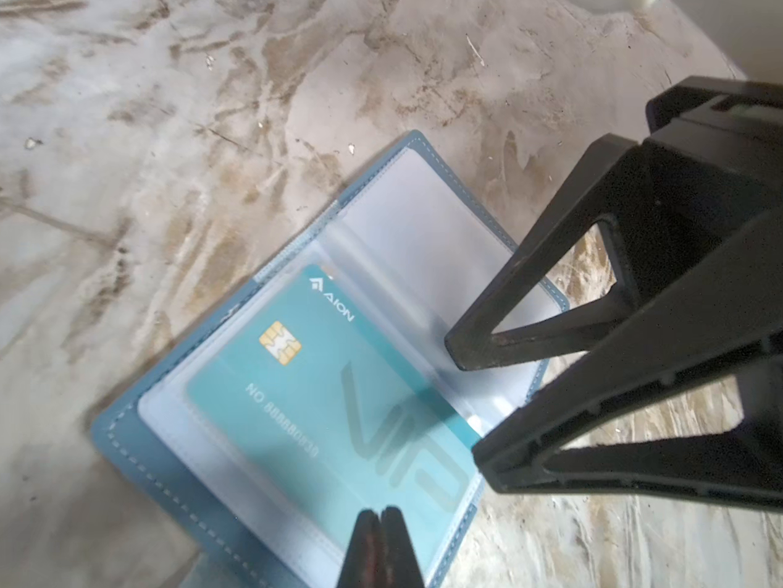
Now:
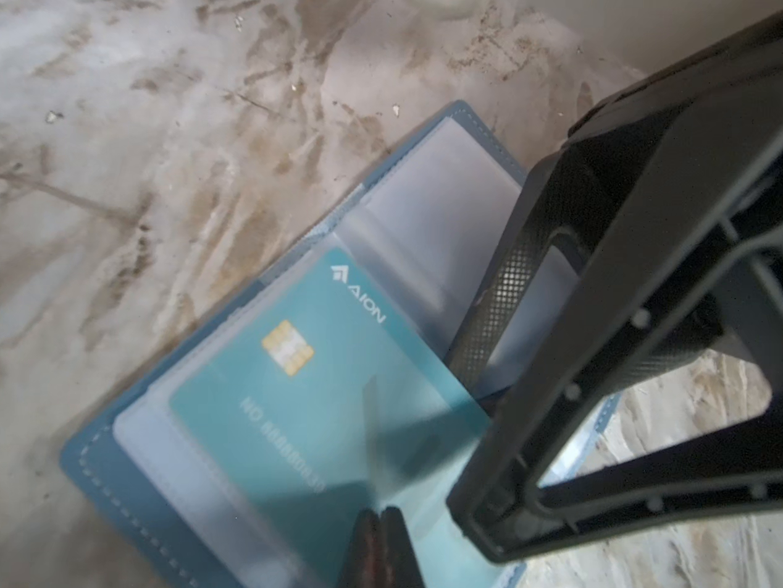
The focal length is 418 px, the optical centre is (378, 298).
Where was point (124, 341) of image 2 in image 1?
[104, 355]
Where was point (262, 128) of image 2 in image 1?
[232, 161]
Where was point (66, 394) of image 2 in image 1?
[50, 404]
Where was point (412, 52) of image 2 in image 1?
[365, 98]
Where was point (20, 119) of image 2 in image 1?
out of view
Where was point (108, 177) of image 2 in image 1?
[87, 202]
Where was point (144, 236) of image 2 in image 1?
[122, 258]
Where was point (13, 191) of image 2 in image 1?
out of view
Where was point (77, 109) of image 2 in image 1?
[56, 137]
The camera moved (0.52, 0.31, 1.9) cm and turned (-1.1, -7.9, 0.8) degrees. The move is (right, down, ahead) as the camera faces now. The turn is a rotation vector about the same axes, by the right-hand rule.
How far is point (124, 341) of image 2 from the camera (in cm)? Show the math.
In image 1: (104, 355)
Lens distortion: small
Without the rotation = (104, 355) rotated by (1.1, 7.9, -0.8) degrees = (181, 346)
Parallax in x = 181 - 124 = 57 px
Pixels from centre = 181 - 378 = -197 px
Depth = (focal length * move right - pixels from centre * move ahead) / parallax = (418 * 0.52 - (-197) * 1.9) / 57 = (217.36 - (-374.3)) / 57 = 591.66 / 57 = 10.4 cm
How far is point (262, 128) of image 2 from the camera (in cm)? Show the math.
In image 1: (232, 161)
Lens distortion: small, but non-square pixels can throw off triangulation
Depth by eye ~ 13.1 cm
